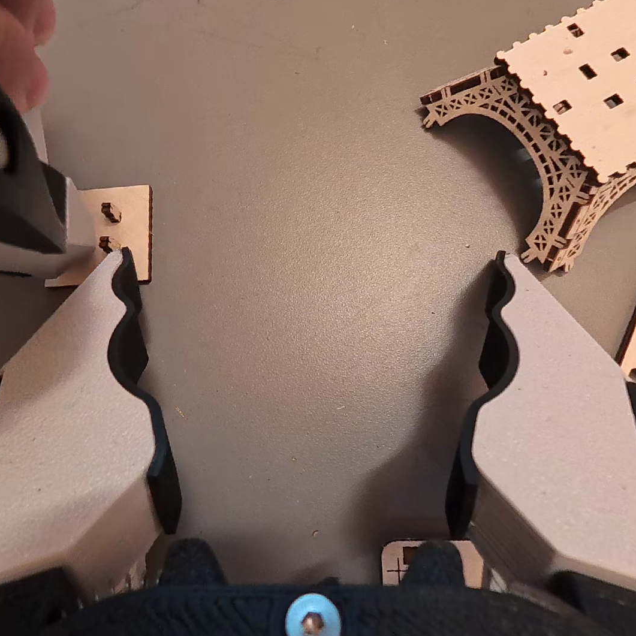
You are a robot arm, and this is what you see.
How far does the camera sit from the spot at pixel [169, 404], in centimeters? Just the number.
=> 14.3
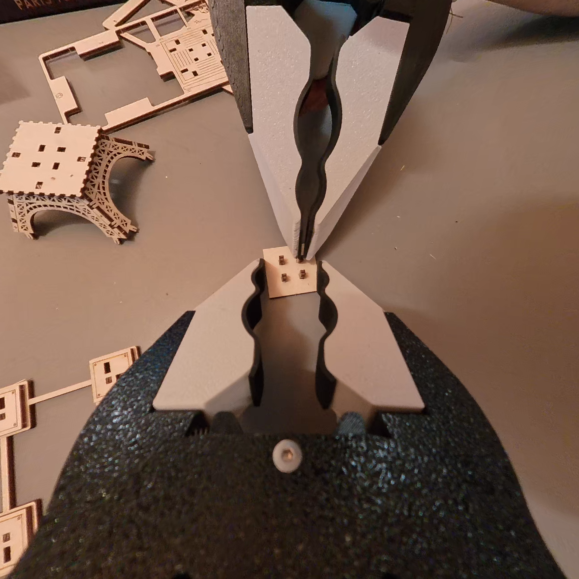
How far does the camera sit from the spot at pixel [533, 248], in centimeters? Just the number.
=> 15.9
